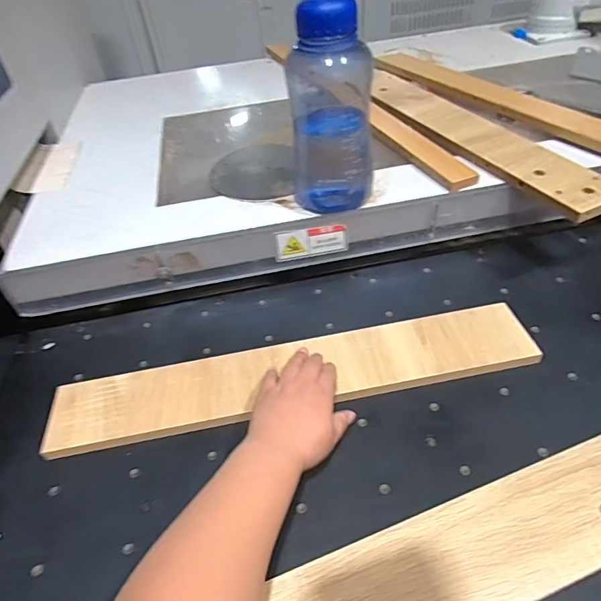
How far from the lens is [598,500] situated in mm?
400

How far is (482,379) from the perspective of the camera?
20.19 inches

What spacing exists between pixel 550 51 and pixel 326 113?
2.089ft

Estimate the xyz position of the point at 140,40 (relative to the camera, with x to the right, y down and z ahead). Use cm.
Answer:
(-64.7, -105.1, 183.5)

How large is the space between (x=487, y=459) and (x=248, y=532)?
0.263 metres

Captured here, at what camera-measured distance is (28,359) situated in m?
0.611

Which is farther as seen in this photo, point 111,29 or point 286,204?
point 111,29

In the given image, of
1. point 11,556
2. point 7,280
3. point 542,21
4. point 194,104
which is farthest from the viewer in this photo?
point 542,21

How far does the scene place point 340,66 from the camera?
49.9 cm

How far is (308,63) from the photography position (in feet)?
1.649

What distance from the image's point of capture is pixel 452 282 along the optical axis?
2.102ft

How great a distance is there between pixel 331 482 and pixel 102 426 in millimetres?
258

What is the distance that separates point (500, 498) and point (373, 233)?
0.353 m

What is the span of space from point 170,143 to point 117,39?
1259mm

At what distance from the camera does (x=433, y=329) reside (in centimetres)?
55.9

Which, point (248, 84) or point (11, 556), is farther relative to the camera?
point (248, 84)

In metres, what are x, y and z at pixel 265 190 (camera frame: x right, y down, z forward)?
(-0.051, -0.158, 0.651)

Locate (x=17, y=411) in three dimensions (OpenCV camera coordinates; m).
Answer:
(-0.348, 0.136, 0.557)

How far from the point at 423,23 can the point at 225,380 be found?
2300mm

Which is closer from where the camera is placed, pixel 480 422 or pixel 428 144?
pixel 480 422

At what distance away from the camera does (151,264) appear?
1.940 ft

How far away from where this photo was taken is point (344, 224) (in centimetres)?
60.2

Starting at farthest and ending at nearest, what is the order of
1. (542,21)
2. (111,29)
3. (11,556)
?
(111,29) → (542,21) → (11,556)
